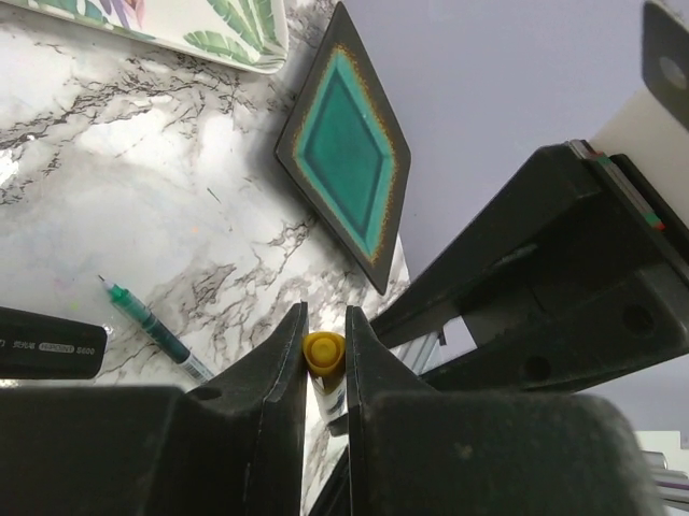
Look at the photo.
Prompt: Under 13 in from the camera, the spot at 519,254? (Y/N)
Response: Y.

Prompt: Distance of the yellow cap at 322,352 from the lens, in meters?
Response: 0.112 m.

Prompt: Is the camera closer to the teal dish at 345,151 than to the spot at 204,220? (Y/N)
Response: N.

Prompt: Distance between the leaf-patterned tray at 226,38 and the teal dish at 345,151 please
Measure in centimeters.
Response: 15.7 cm.

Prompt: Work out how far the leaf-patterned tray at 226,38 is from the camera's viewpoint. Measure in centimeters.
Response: 28.5 cm.

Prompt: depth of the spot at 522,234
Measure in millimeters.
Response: 132 mm.

